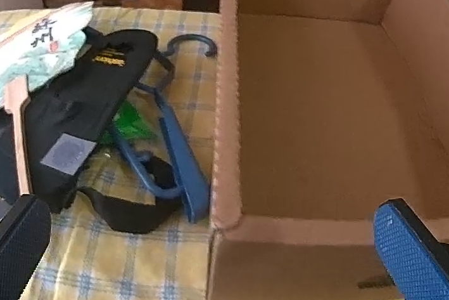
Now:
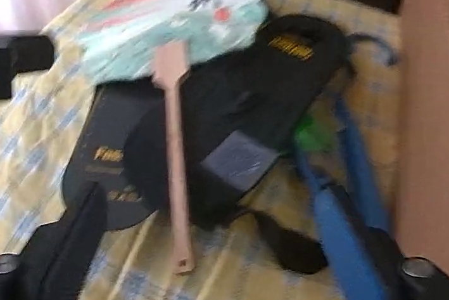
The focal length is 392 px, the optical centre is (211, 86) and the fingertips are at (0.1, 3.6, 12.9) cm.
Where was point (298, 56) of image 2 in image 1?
[115, 65]
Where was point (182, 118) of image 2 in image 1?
[24, 133]
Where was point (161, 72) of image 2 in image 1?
[9, 103]
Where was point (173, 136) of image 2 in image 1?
[18, 148]
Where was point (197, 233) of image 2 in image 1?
[53, 219]
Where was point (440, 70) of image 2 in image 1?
[226, 50]
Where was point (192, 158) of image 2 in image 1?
[33, 160]
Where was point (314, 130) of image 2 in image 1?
[140, 123]
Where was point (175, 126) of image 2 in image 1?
[19, 140]
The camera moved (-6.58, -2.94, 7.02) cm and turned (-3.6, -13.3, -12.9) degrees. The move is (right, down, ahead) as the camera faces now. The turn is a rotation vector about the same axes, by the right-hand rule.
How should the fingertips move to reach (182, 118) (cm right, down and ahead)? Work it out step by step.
In image 1: (24, 133)
Lens distortion: too large to triangulate
Estimated depth ≈ 25.8 cm
Right of the camera = (x - centre x) · depth / focal length = (182 - 211) · 25.8 / 392 = -1.9 cm
Down from the camera = (y - centre y) · depth / focal length = (118 - 86) · 25.8 / 392 = 2.1 cm
From the fingertips = (right, down, depth) - fingertips = (-1.9, 2.1, 25.8) - (0.1, 3.6, 12.9) = (-2.0, -1.5, 12.9) cm
If I closed now, would that point be between the fingertips? no
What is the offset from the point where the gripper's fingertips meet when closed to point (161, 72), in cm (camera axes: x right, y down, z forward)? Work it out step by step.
In image 1: (9, 103)
Lens distortion: too large to triangulate
Estimated depth ≈ 29.1 cm
Right of the camera = (x - centre x) · depth / focal length = (161 - 211) · 29.1 / 392 = -3.7 cm
Down from the camera = (y - centre y) · depth / focal length = (72 - 86) · 29.1 / 392 = -1.0 cm
From the fingertips = (right, down, depth) - fingertips = (-3.7, -1.0, 29.1) - (0.1, 3.6, 12.9) = (-3.8, -4.6, 16.2) cm
If I closed now, would that point be between the fingertips? no
